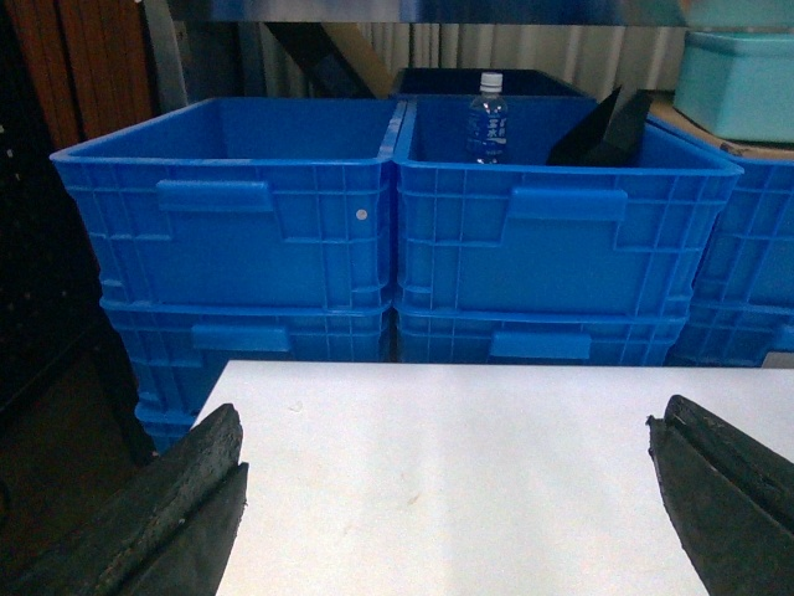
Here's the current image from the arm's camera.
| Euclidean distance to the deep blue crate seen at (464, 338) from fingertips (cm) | 44.3 |
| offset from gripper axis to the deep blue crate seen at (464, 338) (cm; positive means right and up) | [5.4, -23.1] |
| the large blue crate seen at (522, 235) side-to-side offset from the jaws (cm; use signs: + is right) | 10.2 |
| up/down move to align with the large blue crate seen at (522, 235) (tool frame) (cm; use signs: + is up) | -11.1 |
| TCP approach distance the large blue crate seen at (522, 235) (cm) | 37.1 |
